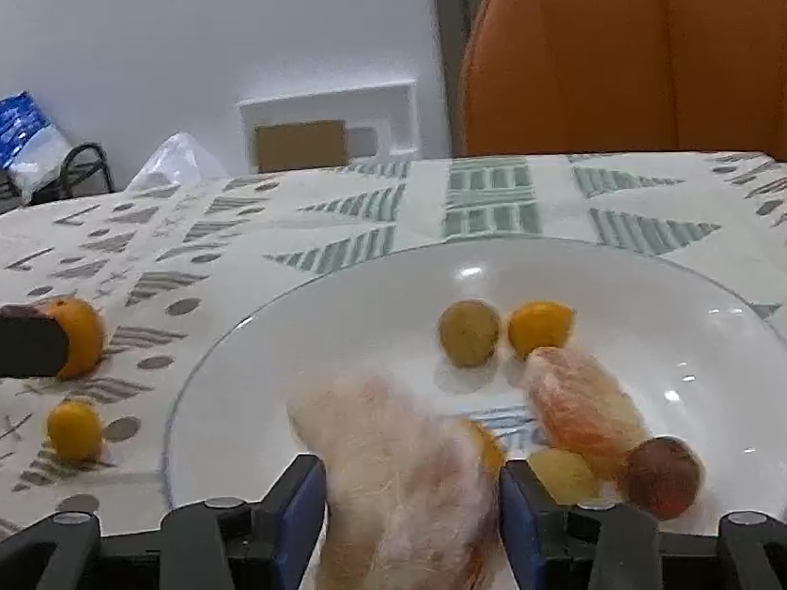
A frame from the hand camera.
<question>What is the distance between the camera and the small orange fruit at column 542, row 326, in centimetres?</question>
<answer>Looks like 27 centimetres.</answer>
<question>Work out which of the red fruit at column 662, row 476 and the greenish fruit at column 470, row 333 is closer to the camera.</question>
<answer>Pretty sure it's the red fruit.</answer>
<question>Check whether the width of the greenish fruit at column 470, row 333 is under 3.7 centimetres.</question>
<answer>yes</answer>
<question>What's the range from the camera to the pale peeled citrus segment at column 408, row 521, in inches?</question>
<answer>Somewhere near 5 inches.</answer>
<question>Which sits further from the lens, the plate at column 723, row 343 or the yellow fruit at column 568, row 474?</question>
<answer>The plate is the more distant one.</answer>
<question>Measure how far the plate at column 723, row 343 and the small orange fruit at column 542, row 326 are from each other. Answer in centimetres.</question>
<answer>I'd say 7 centimetres.</answer>
